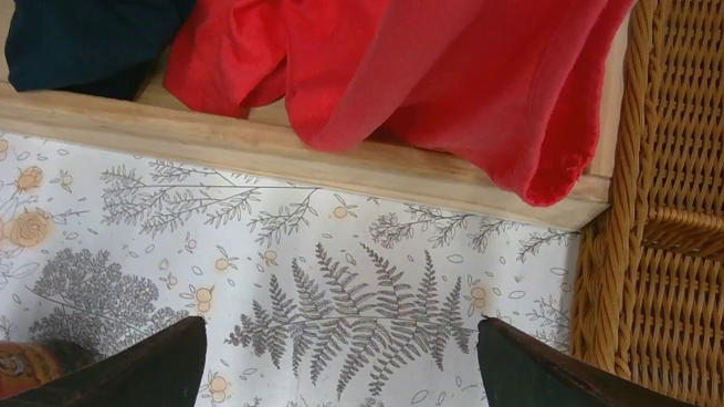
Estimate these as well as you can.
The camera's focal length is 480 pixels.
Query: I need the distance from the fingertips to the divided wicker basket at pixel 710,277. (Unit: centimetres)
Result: About 27.1 cm from the divided wicker basket at pixel 710,277.
